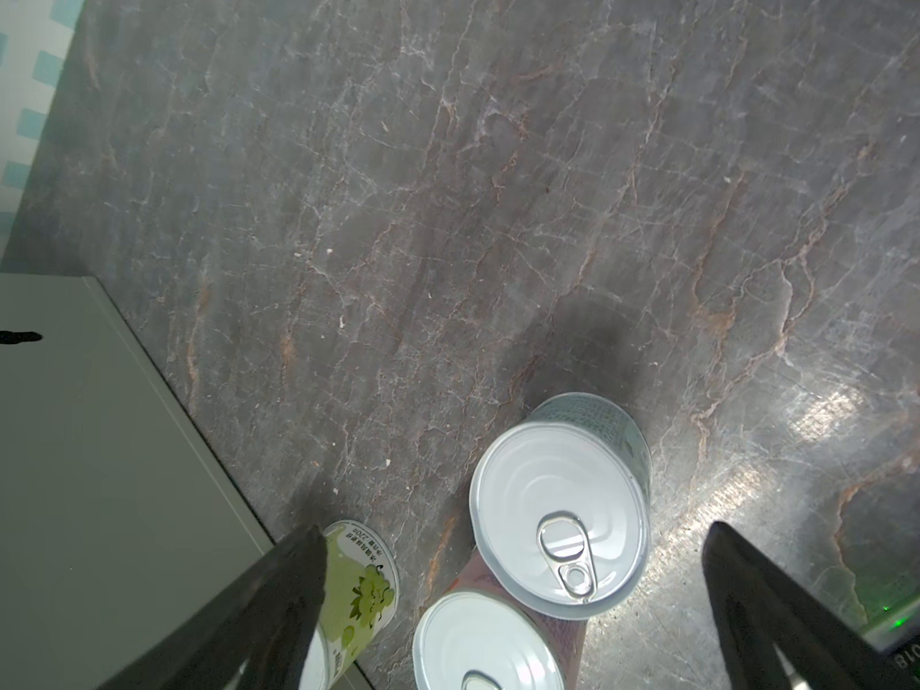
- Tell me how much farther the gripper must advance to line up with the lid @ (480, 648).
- Projected onto the approach axis, the distance from the fingertips to the lid @ (480, 648) comes to 32 mm.
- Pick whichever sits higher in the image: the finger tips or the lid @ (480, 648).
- The finger tips are higher in the image.
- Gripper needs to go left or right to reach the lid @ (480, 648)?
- The lid @ (480, 648) is positioned to the gripper's left.
